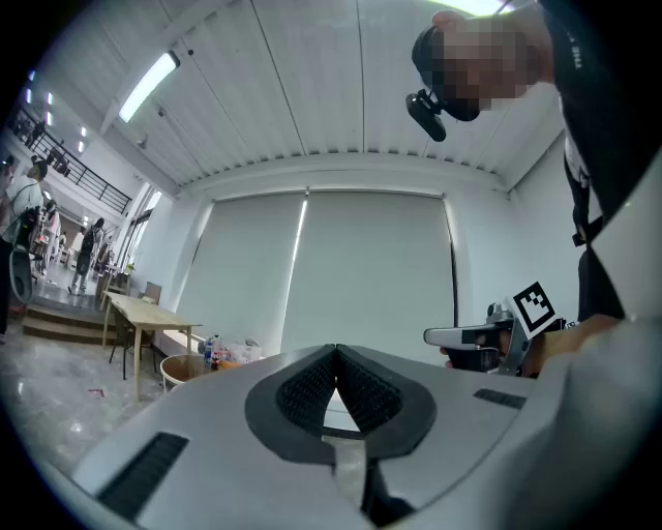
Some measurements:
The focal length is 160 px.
[request] Compute the depth difference, the surface at (207, 194) minus the surface at (272, 353).
[reply] about 2.1 feet
[request] Can you tell how far the surface at (400, 149) is from the camera?
[reply] about 4.8 feet
[request] Guess how far the surface at (278, 159) is from the lens.
[reply] about 5.8 feet
[request] What's the z-distance of the surface at (345, 228) from the camera?
[reply] about 5.5 feet
